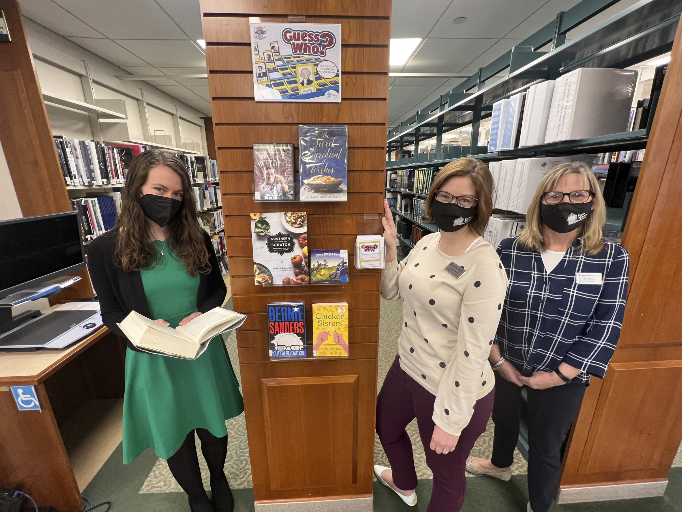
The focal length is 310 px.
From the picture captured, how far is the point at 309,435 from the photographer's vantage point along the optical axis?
4.65ft

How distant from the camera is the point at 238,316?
3.59ft

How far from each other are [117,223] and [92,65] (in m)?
4.16

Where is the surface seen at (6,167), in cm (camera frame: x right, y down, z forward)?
(-219, -58, 199)

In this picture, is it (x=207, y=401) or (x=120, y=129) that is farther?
(x=120, y=129)

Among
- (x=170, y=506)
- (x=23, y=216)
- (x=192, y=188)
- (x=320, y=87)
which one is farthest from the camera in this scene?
(x=23, y=216)

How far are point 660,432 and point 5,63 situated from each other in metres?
4.10

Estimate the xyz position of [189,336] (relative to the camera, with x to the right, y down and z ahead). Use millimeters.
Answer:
(-492, 262, 994)

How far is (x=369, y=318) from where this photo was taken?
1287 mm

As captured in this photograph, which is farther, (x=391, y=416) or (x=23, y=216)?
(x=23, y=216)

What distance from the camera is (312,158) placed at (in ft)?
3.47

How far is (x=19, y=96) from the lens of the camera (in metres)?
1.84

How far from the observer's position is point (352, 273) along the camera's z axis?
1.23 m

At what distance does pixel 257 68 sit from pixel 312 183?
0.40 meters

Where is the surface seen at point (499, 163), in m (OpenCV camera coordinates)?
(1.15, -0.67, 2.28)

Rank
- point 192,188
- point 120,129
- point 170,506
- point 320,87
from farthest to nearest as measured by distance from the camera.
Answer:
point 120,129, point 170,506, point 192,188, point 320,87

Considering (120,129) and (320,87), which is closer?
(320,87)

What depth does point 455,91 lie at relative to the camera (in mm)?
3922

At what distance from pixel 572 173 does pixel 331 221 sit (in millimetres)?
965

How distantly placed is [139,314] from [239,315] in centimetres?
35

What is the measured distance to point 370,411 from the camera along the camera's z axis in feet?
4.61

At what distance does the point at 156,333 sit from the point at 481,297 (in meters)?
1.04

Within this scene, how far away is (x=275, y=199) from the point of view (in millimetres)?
1058
